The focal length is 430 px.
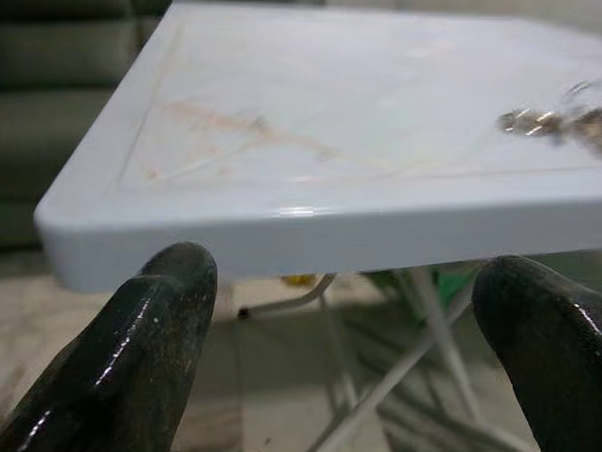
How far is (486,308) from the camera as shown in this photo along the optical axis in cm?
9.6

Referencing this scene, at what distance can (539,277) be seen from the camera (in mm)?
81

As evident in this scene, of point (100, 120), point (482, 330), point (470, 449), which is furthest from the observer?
point (470, 449)

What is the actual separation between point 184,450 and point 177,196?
31.06 inches

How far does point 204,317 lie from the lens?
3.75 inches

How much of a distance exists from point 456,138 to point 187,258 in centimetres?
25.3

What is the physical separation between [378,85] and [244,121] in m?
0.164

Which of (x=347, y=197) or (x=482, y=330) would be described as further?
(x=347, y=197)

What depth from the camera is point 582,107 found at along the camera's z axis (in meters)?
0.359

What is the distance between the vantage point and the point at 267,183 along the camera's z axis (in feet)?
0.741

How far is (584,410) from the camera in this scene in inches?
2.50

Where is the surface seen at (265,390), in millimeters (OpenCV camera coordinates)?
(-78, 365, 930)

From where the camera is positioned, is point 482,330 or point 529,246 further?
point 529,246

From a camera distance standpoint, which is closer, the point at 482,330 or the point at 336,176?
the point at 482,330

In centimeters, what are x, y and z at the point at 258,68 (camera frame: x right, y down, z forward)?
(-4.4, -16.6, 44.7)

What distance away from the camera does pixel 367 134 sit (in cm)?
29.5

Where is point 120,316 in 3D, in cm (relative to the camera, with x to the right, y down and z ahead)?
(-2.8, 1.4, 6.7)

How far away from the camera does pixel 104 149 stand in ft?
0.835

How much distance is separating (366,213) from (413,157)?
73mm

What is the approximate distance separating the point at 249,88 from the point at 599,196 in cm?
28.0

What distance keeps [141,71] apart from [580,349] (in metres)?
0.438

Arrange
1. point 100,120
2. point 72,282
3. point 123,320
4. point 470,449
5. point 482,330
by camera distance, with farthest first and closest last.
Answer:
point 470,449, point 100,120, point 72,282, point 482,330, point 123,320

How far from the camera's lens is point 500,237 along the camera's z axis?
238 millimetres
